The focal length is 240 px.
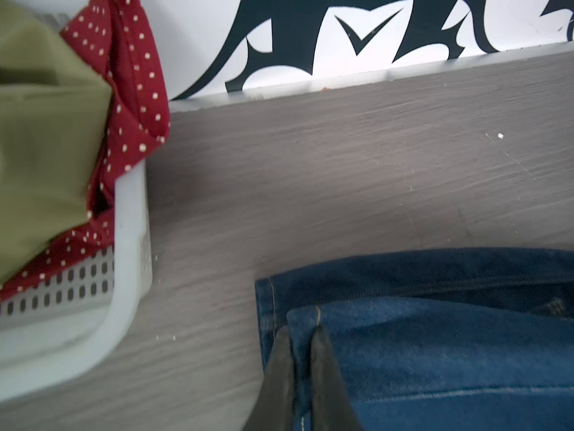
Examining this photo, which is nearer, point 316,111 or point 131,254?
point 131,254

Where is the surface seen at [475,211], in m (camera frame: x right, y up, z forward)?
(0.224, 0.005, 0.276)

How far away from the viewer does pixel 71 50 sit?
0.531 feet

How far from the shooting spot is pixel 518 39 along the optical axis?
0.356 m

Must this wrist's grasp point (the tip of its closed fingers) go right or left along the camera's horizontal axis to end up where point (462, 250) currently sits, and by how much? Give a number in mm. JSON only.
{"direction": "right", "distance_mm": 183}

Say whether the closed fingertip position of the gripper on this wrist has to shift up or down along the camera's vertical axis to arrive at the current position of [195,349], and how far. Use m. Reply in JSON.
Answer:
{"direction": "down", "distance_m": 0.067}

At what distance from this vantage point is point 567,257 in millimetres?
247

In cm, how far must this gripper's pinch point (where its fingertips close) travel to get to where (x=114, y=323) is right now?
10.7

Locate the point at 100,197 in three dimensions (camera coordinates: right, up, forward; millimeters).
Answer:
(-123, 12, 165)

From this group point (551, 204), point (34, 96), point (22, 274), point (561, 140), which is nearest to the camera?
point (34, 96)

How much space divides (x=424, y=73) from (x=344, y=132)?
0.160 m

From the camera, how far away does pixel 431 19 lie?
29.9 cm

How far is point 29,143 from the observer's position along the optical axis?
0.416 feet

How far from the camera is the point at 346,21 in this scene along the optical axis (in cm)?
28.0

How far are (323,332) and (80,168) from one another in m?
0.166

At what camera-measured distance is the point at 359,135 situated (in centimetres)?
29.9

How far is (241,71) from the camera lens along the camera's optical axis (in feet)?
1.030

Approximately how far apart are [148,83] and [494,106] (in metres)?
0.420

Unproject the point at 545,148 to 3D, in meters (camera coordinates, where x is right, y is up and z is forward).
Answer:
(0.349, 0.084, 0.304)

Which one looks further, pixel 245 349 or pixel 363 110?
pixel 363 110

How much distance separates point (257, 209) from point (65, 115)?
167 mm

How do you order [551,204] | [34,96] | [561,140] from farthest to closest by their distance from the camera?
[561,140] > [551,204] > [34,96]

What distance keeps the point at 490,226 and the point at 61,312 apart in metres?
0.449

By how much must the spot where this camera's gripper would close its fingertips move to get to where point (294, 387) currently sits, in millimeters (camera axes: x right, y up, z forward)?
(-1, -2, -20)

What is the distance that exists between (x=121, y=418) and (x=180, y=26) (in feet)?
1.149

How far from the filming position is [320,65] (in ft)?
1.079

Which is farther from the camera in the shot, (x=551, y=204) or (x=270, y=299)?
(x=551, y=204)
